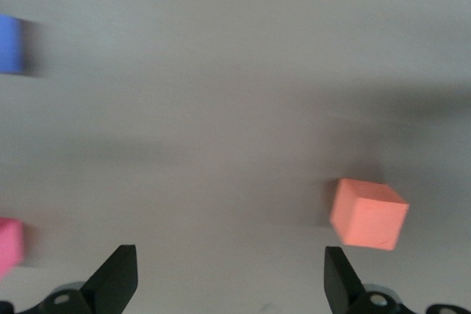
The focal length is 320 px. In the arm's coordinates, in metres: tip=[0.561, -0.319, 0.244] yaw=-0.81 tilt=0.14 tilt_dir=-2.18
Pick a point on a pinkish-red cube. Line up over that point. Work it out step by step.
Pinkish-red cube: at (3, 232)
Where the gripper would land: (236, 149)
Offset right in the picture ~ -0.293 m
Offset up in the picture ~ -0.094 m
Picture right, in the arm's axes = (cos(yaw), sin(yaw)) = (cos(-0.81), sin(-0.81)) = (0.689, -0.724)
Picture up, in the arm's axes = (-sin(yaw), cos(yaw)) = (0.724, 0.689)
Move = offset right * picture right + offset up * picture up = -0.293 * (0.689, -0.724) + (-0.094) * (0.724, 0.689) = (-0.270, 0.147) m
Target = tip + move = (0.561, -0.319) + (-0.270, 0.147) = (0.291, -0.172) m
Distance to move = sqrt((-0.270)**2 + 0.147**2) = 0.307 m
Already lined up (within 0.02 m)? 0.307 >= 0.02, so no
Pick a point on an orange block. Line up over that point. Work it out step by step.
Orange block: at (367, 216)
Where the gripper would land: (236, 149)
Offset right in the picture ~ 0.150 m
Offset up in the picture ~ -0.069 m
Picture right, in the arm's axes = (cos(yaw), sin(yaw)) = (cos(-0.81), sin(-0.81)) = (0.689, -0.724)
Picture up, in the arm's axes = (-sin(yaw), cos(yaw)) = (0.724, 0.689)
Move = offset right * picture right + offset up * picture up = 0.150 * (0.689, -0.724) + (-0.069) * (0.724, 0.689) = (0.053, -0.156) m
Target = tip + move = (0.561, -0.319) + (0.053, -0.156) = (0.614, -0.475) m
Distance to move = sqrt(0.053**2 + (-0.156)**2) = 0.165 m
Already lined up (within 0.02 m)? 0.165 >= 0.02, so no
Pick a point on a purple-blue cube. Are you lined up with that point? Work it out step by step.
Purple-blue cube: at (3, 51)
Where the gripper would land: (236, 149)
Offset right in the picture ~ -0.245 m
Offset up in the picture ~ 0.123 m
Picture right, in the arm's axes = (cos(yaw), sin(yaw)) = (cos(-0.81), sin(-0.81)) = (0.689, -0.724)
Picture up, in the arm's axes = (-sin(yaw), cos(yaw)) = (0.724, 0.689)
Move = offset right * picture right + offset up * picture up = -0.245 * (0.689, -0.724) + 0.123 * (0.724, 0.689) = (-0.080, 0.262) m
Target = tip + move = (0.561, -0.319) + (-0.080, 0.262) = (0.481, -0.057) m
Distance to move = sqrt((-0.080)**2 + 0.262**2) = 0.274 m
Lined up (within 0.02 m)? 0.274 >= 0.02, so no
